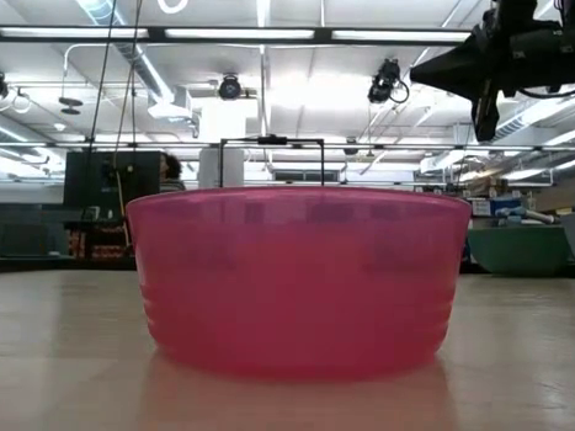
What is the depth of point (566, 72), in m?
0.398
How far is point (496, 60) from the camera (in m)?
0.406
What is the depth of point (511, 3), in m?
0.351
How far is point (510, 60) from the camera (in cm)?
40.4
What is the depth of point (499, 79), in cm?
44.6
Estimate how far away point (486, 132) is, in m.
0.469
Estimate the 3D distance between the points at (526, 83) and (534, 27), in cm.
5.9
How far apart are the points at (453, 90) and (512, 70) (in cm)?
5.7
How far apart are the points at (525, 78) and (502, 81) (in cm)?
3.3
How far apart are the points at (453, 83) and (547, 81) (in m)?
0.089
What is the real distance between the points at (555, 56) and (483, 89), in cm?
7.2
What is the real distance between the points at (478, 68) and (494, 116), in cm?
7.7
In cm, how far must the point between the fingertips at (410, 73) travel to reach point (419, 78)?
1.2
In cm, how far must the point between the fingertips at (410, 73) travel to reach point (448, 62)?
4.1
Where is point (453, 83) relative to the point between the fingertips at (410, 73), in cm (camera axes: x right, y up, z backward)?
4.0, -1.7, 2.0
